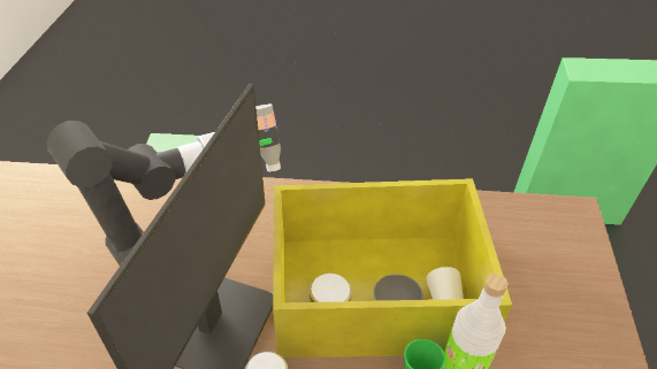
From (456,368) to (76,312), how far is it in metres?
0.762

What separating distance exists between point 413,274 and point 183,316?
51.8 cm

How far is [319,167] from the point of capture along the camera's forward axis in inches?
108.13

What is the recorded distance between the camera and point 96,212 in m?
1.004

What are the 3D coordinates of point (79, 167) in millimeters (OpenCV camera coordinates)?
(-397, -29, 897)

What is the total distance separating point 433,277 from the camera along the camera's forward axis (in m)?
1.178

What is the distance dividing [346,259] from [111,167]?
1.826ft

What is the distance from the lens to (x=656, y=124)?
215.3 centimetres

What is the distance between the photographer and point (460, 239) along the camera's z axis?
1.258 metres

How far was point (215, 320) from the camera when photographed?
44.58 inches

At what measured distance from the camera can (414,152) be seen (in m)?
2.825

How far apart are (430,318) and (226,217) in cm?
40.0

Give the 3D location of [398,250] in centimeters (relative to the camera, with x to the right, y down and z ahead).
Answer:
(15.2, 14.4, 129.4)

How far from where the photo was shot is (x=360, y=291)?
3.983 ft

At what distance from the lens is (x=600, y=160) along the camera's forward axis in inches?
89.88

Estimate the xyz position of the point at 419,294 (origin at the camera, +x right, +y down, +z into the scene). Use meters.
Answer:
(0.182, 0.223, 1.190)

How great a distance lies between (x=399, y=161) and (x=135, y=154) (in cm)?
186.0
